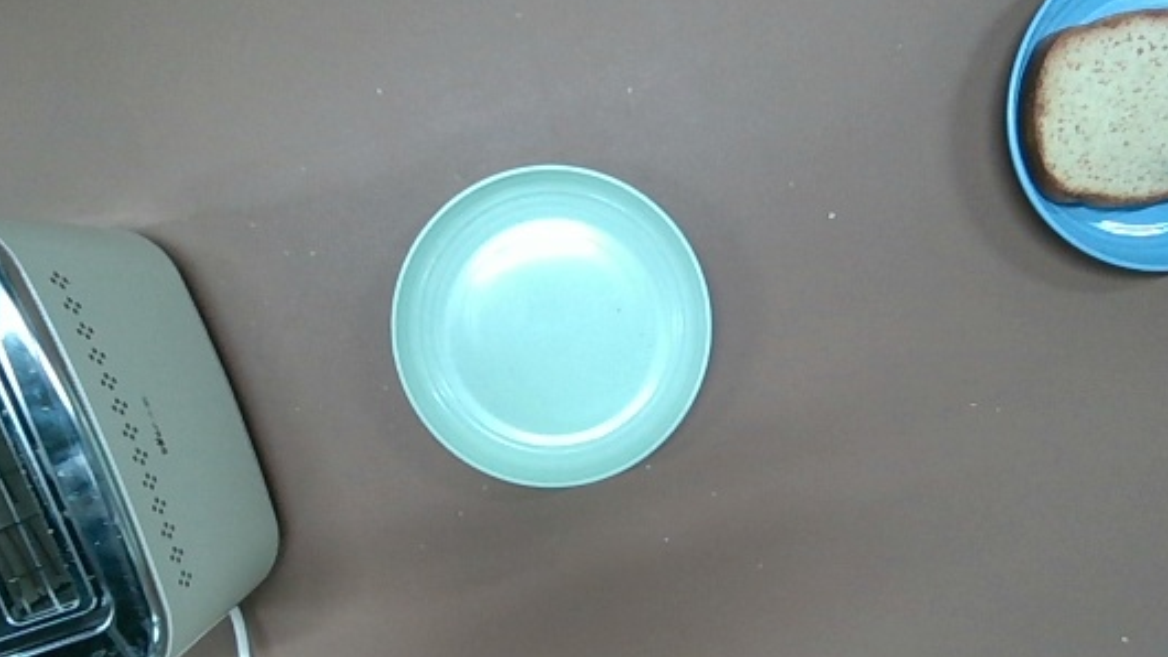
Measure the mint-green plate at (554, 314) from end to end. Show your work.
Physical size ≈ 19.9 cm
Endpoints: (552, 166), (552, 486)
Size in pixels = 486 - 166 = 320 px
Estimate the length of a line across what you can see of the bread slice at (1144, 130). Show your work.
Physical size ≈ 10.7 cm
Endpoints: (1135, 15), (1150, 201)
Size in pixels = √((1150 - 1135)² + (201 - 15)²) = 187 px
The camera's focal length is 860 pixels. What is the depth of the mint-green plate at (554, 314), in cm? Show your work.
Depth = focal length · physical size / size in pixels = 860 · 19.9 / 320 = 53.5 cm
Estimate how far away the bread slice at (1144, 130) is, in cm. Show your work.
Depth = focal length · physical size / size in pixels = 860 · 10.7 / 187 = 49.2 cm
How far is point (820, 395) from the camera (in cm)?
55.6
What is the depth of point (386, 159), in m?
0.54
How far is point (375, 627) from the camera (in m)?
0.59
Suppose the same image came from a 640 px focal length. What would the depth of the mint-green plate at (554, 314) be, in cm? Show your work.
Depth = focal length · physical size / size in pixels = 640 · 19.9 / 320 = 39.8 cm
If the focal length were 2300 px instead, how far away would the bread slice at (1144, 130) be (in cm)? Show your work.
Depth = focal length · physical size / size in pixels = 2300 · 10.7 / 187 = 131.6 cm
